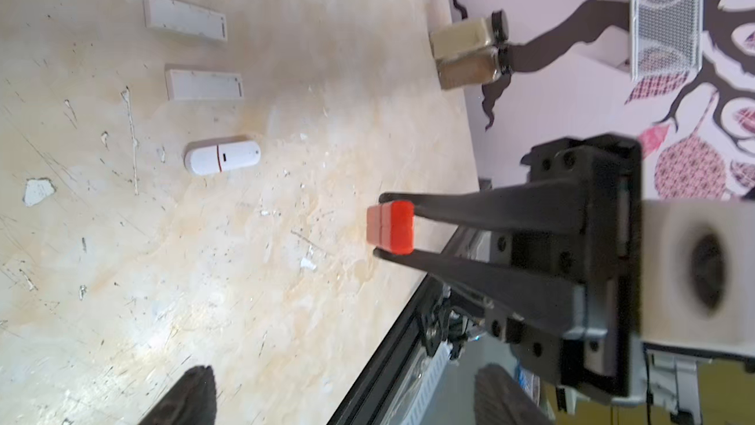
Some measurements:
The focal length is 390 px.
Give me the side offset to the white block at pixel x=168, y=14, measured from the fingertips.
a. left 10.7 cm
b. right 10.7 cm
a. left 10.7 cm
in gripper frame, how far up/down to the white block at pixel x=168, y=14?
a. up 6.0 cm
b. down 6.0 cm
a. up 6.0 cm
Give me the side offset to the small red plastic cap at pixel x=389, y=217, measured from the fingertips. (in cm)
Right 1.9 cm
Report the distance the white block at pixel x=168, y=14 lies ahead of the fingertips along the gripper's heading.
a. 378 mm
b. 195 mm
b. 195 mm
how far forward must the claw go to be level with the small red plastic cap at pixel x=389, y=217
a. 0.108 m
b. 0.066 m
b. 0.066 m
